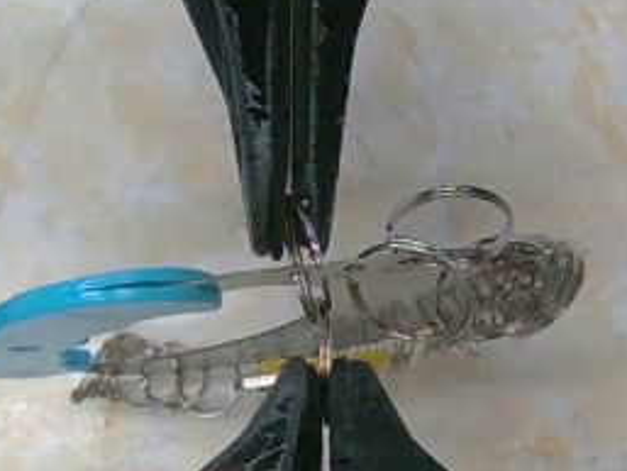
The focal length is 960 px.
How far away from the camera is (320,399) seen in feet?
0.41

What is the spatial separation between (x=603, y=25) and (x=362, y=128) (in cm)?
10.1

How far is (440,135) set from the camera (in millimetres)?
341

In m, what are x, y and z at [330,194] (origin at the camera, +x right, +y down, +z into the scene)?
(0.003, -0.007, 0.158)

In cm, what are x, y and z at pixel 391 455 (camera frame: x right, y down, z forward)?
(0.8, 2.3, 10.1)

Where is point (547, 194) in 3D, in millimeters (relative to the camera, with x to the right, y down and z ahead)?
(83, -15, 337)

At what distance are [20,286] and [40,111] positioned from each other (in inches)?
2.46

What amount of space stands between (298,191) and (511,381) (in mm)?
186

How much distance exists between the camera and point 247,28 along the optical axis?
139 millimetres

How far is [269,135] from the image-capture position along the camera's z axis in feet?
0.49

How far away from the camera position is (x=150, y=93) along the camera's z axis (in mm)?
341

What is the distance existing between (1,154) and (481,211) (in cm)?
16.7

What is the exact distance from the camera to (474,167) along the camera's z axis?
0.34m

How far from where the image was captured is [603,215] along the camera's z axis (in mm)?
336

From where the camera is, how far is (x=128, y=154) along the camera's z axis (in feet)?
1.10

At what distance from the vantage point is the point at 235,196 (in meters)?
0.33

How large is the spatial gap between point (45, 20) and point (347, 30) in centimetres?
23.3
